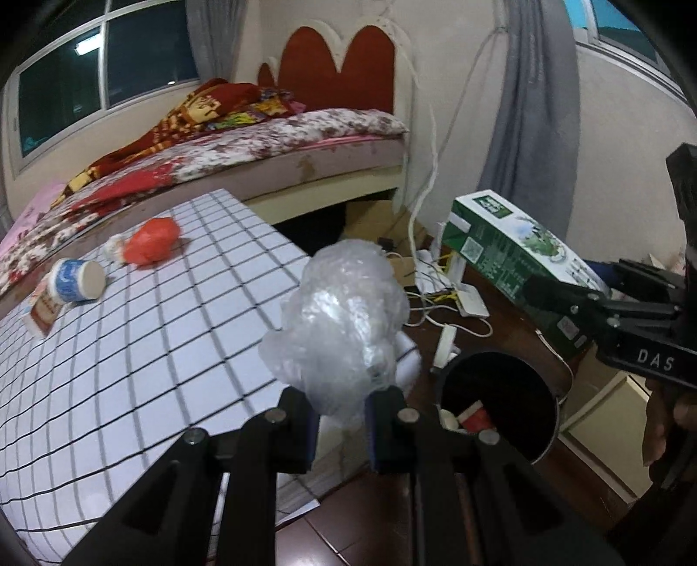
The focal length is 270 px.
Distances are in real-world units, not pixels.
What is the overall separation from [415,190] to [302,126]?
1.774ft

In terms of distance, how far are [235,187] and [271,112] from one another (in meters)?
0.866

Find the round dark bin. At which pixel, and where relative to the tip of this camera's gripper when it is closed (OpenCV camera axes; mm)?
[501, 405], offset (343, 195, 327)

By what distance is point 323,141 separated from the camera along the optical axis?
2.275ft

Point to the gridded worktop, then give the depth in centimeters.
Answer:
(144,348), 19.5 centimeters

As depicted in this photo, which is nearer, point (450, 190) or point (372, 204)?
point (450, 190)

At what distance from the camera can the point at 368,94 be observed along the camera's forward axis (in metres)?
0.844

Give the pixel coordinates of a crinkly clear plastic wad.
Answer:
(344, 322)

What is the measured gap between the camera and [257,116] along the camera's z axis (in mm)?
1081

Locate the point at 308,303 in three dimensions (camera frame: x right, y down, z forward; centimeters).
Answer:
(-1.3, 0.3, 10.8)

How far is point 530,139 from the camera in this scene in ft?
1.407

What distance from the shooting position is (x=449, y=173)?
0.833 meters

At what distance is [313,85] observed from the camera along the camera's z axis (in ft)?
3.414

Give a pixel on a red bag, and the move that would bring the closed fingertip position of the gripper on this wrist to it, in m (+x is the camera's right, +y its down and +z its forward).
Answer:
(150, 240), offset (-0.234, -0.104, 0.136)

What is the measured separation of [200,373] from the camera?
0.177 meters

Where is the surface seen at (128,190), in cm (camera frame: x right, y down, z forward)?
(-47.5, -24.0, 42.3)

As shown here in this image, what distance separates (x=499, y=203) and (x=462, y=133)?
2.568 feet

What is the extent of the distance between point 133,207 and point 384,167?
80.0cm

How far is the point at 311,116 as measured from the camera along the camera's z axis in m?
0.685

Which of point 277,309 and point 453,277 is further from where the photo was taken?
point 453,277
